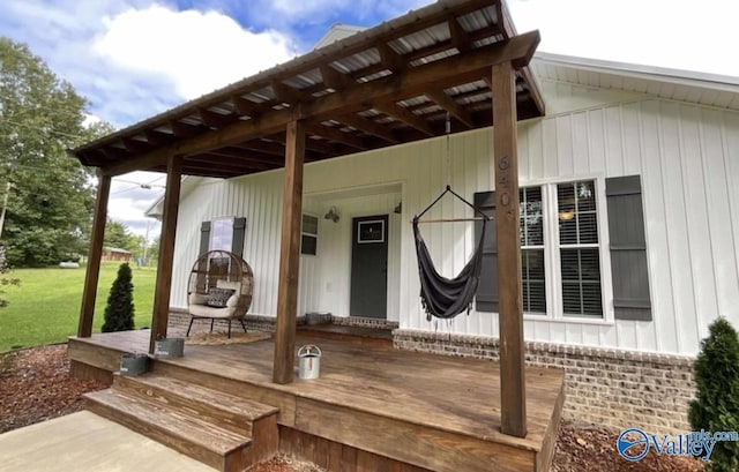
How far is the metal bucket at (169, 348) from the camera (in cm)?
366.6
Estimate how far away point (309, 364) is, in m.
2.990
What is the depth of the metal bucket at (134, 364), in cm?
352.0
